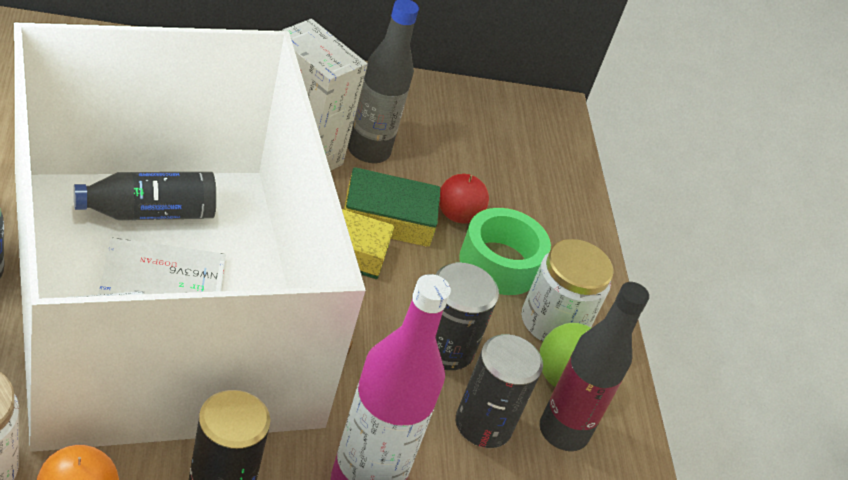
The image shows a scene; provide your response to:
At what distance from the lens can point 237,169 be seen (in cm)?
154.3

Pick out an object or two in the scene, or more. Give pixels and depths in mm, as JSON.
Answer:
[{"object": "bottle", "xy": [151, 195], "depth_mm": 1417}]

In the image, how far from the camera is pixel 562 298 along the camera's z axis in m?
1.406

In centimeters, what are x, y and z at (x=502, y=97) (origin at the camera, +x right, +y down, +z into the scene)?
(11.5, -20.8, 179.3)

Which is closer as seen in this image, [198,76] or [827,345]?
[198,76]

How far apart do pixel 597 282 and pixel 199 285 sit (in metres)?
0.453

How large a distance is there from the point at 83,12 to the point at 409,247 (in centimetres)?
58.4

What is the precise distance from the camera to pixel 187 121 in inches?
57.71

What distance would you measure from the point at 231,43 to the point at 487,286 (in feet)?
1.320

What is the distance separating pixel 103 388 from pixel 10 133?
1.594ft

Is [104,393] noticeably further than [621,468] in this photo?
No

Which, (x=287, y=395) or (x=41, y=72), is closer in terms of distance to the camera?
(x=287, y=395)

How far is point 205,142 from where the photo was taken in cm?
149.7

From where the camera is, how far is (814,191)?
298.1 cm

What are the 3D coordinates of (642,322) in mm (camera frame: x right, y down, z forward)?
(450, 170, 2524)

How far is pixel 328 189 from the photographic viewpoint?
1.247m

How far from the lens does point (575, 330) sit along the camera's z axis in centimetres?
138.9

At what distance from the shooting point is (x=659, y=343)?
2.493m
